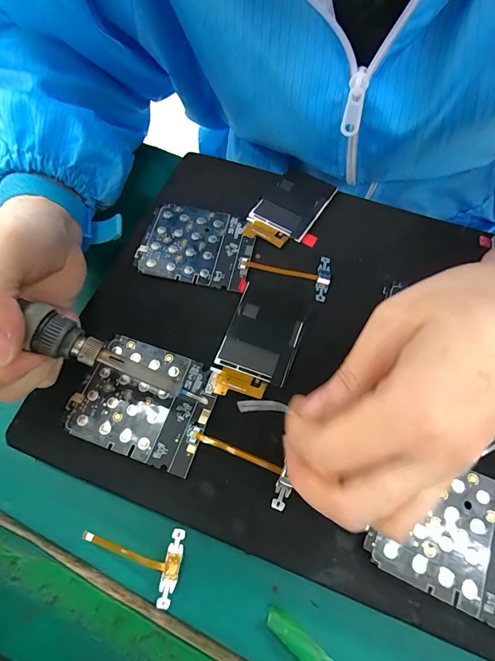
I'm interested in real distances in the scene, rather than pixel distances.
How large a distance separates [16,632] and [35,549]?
3.3cm

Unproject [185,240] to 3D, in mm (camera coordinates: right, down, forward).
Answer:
(-43, -63, 252)

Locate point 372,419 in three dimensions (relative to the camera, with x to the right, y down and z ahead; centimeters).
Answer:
(4.6, 3.3, 13.3)

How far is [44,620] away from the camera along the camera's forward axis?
17.0 cm

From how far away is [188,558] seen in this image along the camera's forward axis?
19.6cm

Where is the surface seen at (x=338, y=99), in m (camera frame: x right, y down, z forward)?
(0.054, -0.136, 0.213)

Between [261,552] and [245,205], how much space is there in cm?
22.4

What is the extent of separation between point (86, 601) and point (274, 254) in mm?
221

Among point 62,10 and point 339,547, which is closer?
point 339,547

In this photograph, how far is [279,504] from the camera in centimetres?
18.4

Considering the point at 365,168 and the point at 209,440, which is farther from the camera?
the point at 365,168

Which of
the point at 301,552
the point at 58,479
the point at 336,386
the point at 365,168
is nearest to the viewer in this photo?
the point at 336,386

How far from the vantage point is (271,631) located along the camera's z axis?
0.183 m

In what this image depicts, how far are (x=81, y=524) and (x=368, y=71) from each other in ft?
0.968

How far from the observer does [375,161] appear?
0.811 feet

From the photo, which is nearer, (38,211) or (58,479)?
(38,211)

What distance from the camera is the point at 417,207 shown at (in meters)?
0.364

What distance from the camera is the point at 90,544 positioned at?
199 mm

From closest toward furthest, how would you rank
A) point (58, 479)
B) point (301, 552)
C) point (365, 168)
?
point (301, 552), point (58, 479), point (365, 168)

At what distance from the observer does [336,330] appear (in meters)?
0.228

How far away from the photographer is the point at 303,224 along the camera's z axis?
258 mm

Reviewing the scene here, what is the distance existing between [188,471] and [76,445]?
64 mm

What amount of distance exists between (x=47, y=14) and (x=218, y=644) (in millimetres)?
376
